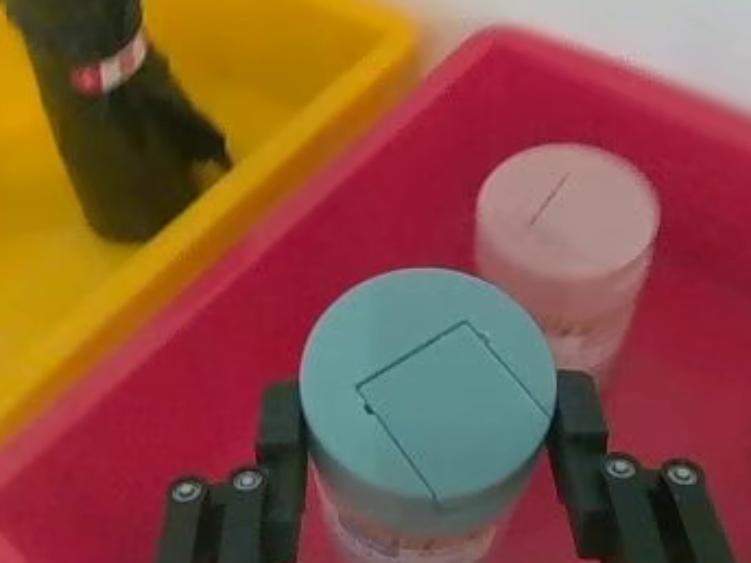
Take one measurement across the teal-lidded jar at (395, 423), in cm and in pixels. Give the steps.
Real size ≈ 4.4 cm
Opposite edges: (304, 423), (551, 423)
Size in the image = 551 - 304 = 247 px
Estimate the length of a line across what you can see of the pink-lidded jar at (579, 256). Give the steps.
Real size ≈ 4.9 cm
Opposite edges: (475, 222), (645, 278)
Size in the image = √((645 - 475)² + (278 - 222)²) = 179 px
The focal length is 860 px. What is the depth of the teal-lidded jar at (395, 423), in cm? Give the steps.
Depth = focal length · real size / size in the image = 860 · 4.4 / 247 = 15.3 cm
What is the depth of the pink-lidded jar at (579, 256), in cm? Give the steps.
Depth = focal length · real size / size in the image = 860 · 4.9 / 179 = 23.5 cm
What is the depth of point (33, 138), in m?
0.382
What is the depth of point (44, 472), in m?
0.214
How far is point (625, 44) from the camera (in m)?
0.302
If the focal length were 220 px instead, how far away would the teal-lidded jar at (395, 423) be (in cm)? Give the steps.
Depth = focal length · real size / size in the image = 220 · 4.4 / 247 = 3.9 cm
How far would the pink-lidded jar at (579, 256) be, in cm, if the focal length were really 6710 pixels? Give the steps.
Depth = focal length · real size / size in the image = 6710 · 4.9 / 179 = 183.7 cm
